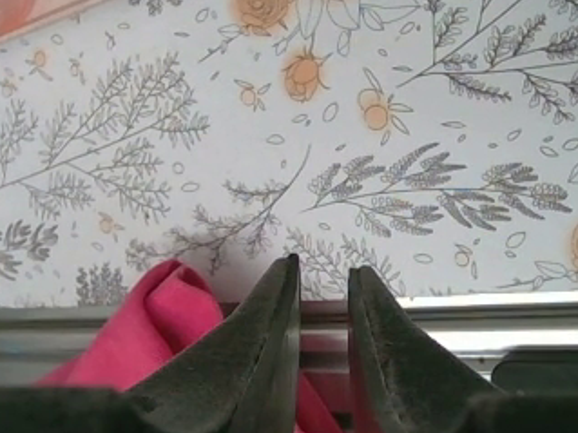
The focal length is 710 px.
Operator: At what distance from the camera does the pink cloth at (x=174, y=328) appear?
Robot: 31.9 centimetres
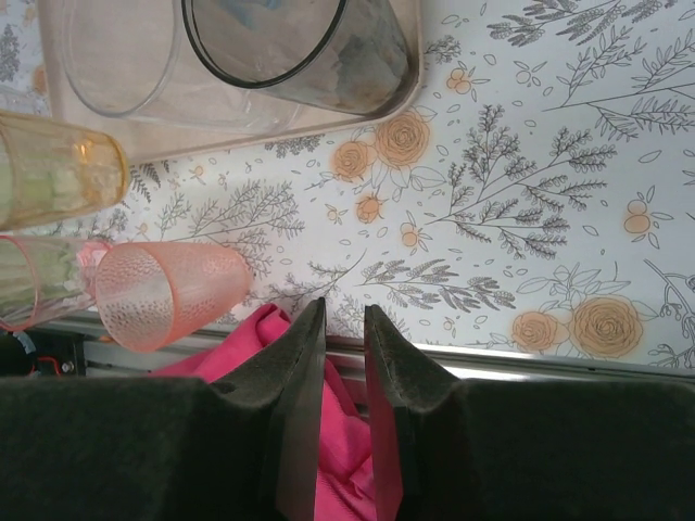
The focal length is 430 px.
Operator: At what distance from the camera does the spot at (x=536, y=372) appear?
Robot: 28.4 centimetres
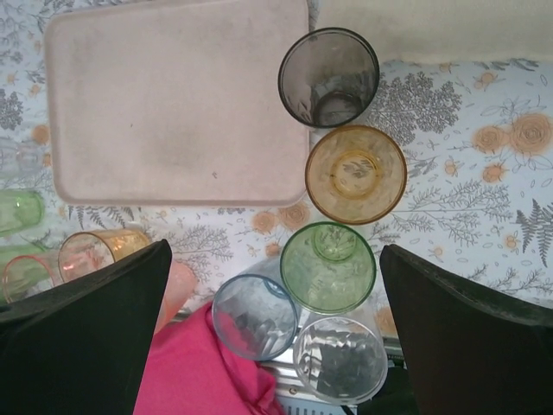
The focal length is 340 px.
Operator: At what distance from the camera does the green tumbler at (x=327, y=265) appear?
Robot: 30.1 centimetres
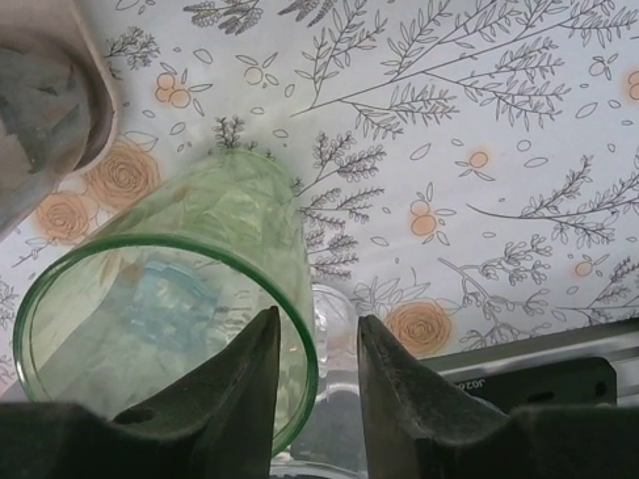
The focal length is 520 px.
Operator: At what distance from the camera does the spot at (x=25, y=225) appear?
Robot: 27.5 centimetres
